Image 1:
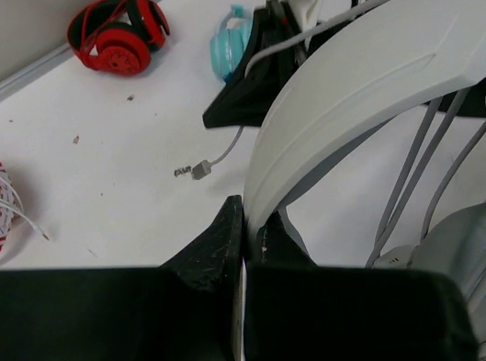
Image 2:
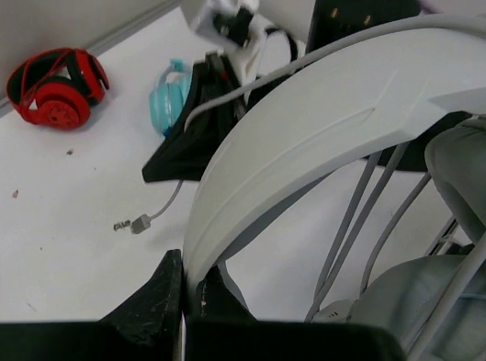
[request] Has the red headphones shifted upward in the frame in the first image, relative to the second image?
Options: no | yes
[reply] yes
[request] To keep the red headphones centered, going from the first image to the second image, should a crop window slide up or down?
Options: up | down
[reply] down
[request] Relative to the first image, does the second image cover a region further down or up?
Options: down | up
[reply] up
